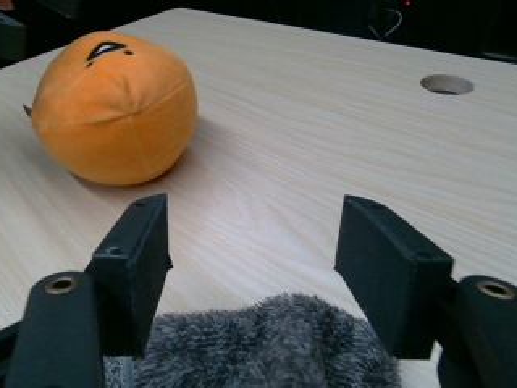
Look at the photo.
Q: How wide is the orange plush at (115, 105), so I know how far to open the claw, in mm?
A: 111 millimeters
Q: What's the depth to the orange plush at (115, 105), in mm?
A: 225 millimeters
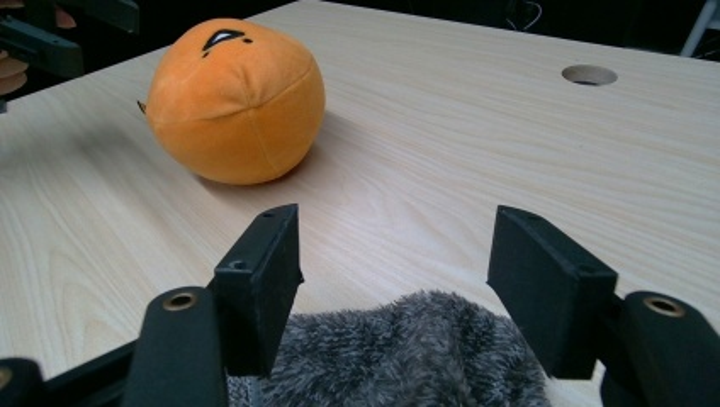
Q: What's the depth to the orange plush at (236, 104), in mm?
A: 221 millimeters
